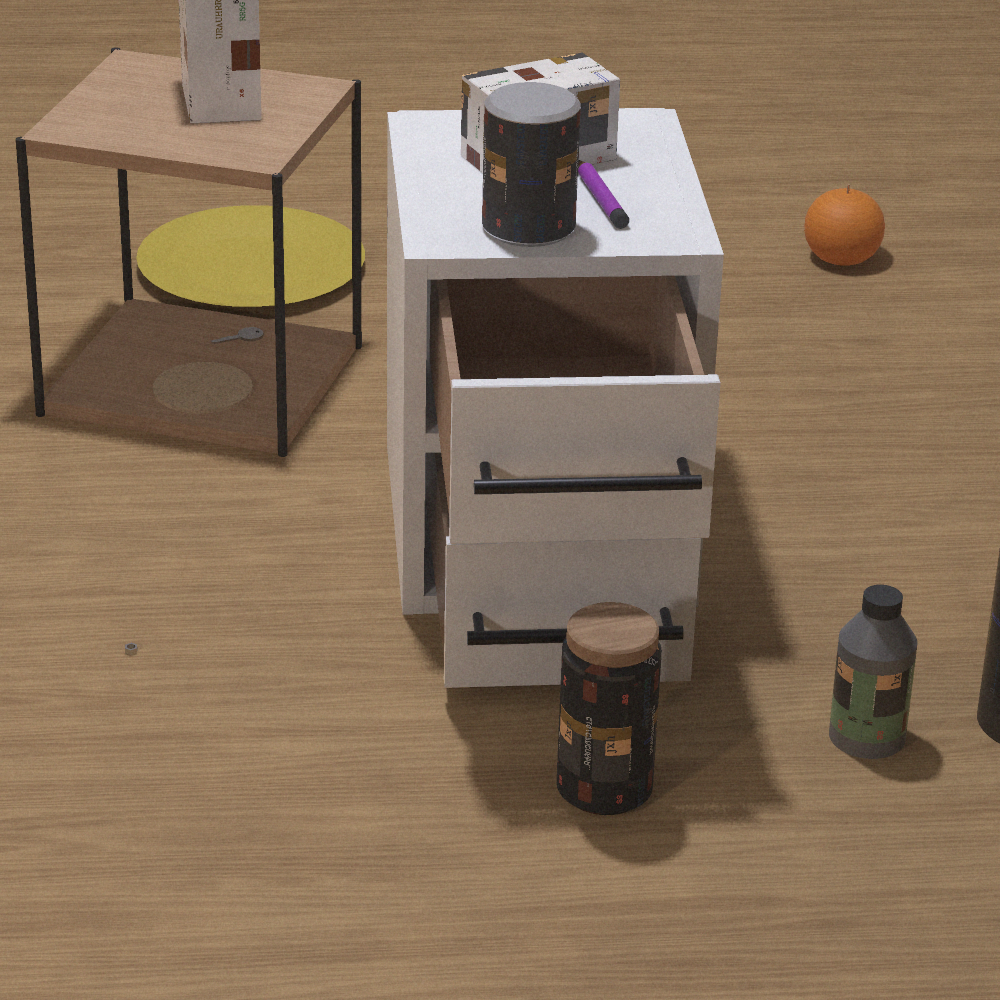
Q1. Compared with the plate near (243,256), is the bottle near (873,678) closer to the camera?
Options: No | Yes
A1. Yes

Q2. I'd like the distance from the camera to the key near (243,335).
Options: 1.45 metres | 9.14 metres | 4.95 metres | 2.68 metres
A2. 2.68 metres

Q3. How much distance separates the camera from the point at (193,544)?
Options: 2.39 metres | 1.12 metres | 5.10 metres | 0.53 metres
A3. 2.39 metres

